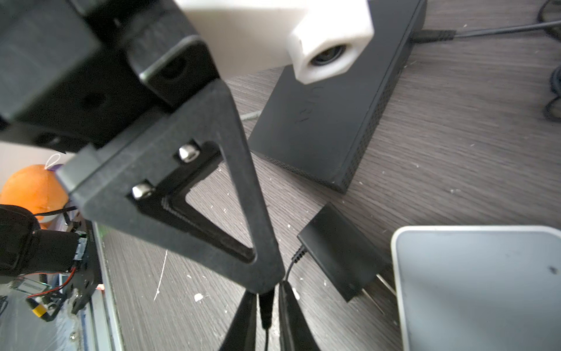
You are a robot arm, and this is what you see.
the plug at (266, 310) camera range:
0.090 metres.
Euclidean the spot at (378, 300)–the plug at (266, 310):
0.083 metres.
the spot at (346, 89) vs the spot at (138, 169) nearer:
The spot at (138, 169).
the spot at (282, 114) depth from viewpoint:
0.188 metres.
